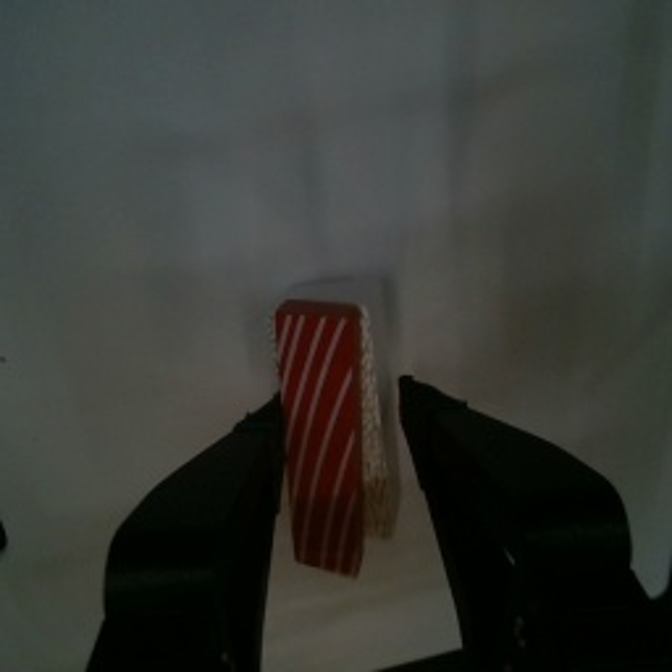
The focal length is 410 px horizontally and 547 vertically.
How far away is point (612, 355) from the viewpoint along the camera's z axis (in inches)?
6.16

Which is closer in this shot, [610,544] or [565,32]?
[610,544]

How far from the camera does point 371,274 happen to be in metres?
0.14

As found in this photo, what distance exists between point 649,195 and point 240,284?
143 mm

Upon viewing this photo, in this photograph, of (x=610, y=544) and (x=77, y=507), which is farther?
(x=77, y=507)

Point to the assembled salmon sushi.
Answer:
(332, 434)

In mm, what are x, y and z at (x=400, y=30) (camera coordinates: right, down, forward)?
(19, -70, 123)

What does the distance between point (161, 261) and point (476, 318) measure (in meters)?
0.11

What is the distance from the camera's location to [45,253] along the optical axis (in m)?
0.14

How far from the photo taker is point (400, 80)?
127 mm

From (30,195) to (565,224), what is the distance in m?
0.18

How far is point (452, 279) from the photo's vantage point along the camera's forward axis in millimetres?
146

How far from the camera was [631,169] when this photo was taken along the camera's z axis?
137 millimetres

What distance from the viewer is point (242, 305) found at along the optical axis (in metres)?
0.14

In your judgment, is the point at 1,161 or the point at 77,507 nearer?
the point at 1,161

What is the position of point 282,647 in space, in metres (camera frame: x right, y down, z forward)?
(-0.026, 0.109, 0.193)

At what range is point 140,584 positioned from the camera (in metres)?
0.07

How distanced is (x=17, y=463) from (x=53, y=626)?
0.216 ft
